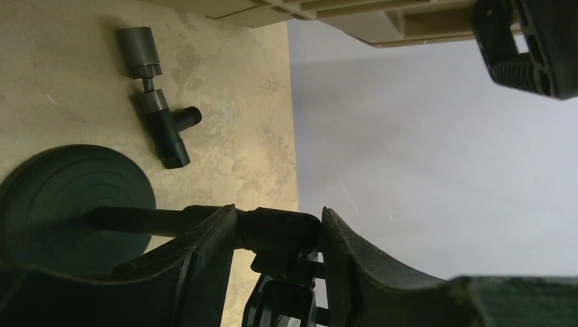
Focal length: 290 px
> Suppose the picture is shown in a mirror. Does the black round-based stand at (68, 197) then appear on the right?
Yes.
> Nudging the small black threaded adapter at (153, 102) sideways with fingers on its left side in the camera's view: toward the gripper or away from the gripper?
Toward the gripper.
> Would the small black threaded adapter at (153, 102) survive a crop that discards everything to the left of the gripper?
No.
